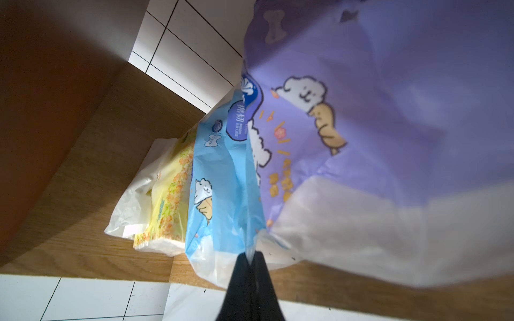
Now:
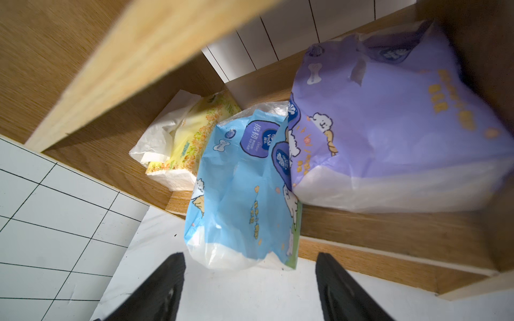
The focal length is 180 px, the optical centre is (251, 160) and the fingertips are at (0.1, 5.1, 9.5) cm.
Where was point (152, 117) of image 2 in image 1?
[128, 180]
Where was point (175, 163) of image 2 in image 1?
[153, 231]
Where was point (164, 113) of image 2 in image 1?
[139, 171]
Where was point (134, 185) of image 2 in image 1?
[123, 267]
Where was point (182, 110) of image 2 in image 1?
[157, 162]
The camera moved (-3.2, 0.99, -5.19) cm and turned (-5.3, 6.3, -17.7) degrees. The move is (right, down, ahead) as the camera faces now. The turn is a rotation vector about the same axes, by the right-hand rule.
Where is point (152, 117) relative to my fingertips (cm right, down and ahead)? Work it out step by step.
Same point in image 1: (128, 180)
Lens distortion: small
Corrected for the turn = (128, 180) rotated by (5.3, -6.3, 17.7) degrees = (99, 120)
Shift in x = 99 - 152 = -53 px
Pixels from centre = 99 - 251 = -152 px
Depth = (focal length * move right - pixels from centre * move ahead) / shift = (180 * (-3.2) - (-152) * (-5.19)) / (-53) = (-576 - 788.88) / (-53) = -1364.88 / (-53) = 25.8 cm
Right of the camera: about -14.2 cm
Down from the camera: about -5.8 cm
From the fingertips = (right, down, depth) - fingertips = (-14.2, -5.8, 25.8) - (0.1, 5.1, 9.5) = (-14.3, -10.9, 16.3) cm
If I closed now, would that point be between the fingertips? no
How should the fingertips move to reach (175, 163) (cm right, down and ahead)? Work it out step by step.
Same point in image 1: (153, 231)
Lens distortion: small
Corrected for the turn = (153, 231) rotated by (5.3, -6.3, 17.7) degrees = (113, 180)
Shift in x = 113 - 175 = -62 px
Pixels from centre = 113 - 251 = -138 px
Depth = (focal length * move right - pixels from centre * move ahead) / shift = (180 * (-3.2) - (-138) * (-5.19)) / (-62) = (-576 - 716.22) / (-62) = -1292.22 / (-62) = 20.8 cm
Right of the camera = (x - centre x) * depth / focal length = (175 - 251) * 20.8 / 180 = -8.8 cm
Down from the camera = (y - centre y) * depth / focal length = (163 - 160) * 20.8 / 180 = 0.3 cm
From the fingertips = (right, down, depth) - fingertips = (-8.8, 0.3, 20.8) - (0.1, 5.1, 9.5) = (-8.9, -4.8, 11.3) cm
If I closed now, would that point be between the fingertips? no
